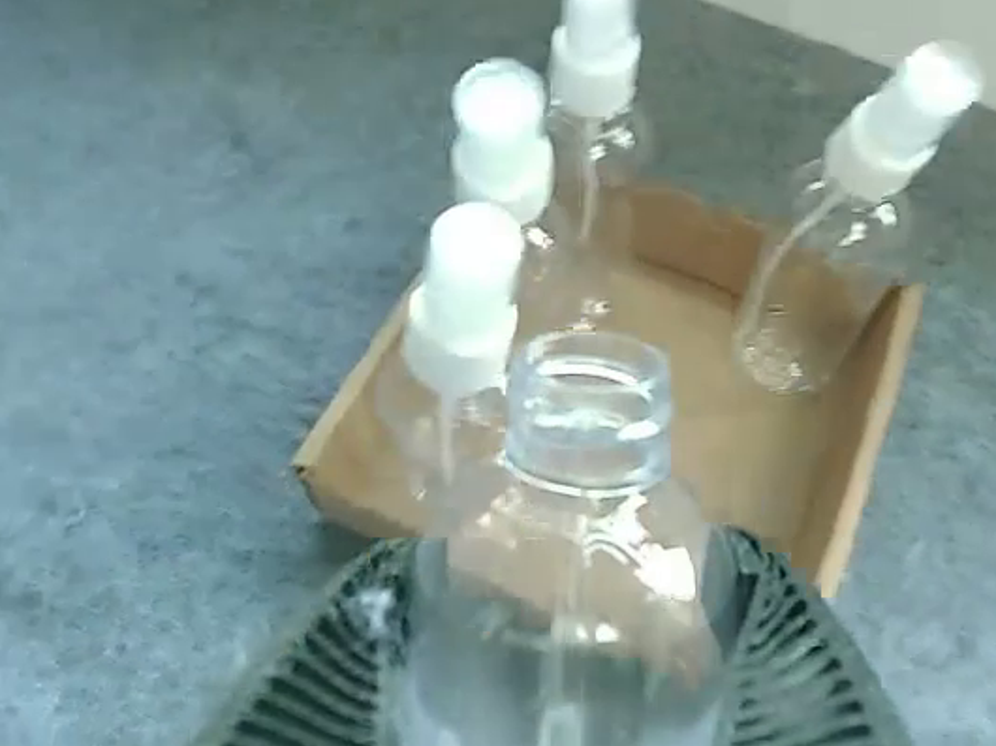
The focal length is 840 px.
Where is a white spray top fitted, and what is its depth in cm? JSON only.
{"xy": [594, 40], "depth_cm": 21.3}
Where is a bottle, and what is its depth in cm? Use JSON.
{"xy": [825, 273], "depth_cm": 25.6}
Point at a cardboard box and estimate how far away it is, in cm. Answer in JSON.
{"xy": [778, 466], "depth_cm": 29.6}
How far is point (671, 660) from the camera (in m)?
0.107
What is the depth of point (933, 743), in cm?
25.5
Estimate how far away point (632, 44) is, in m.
0.221
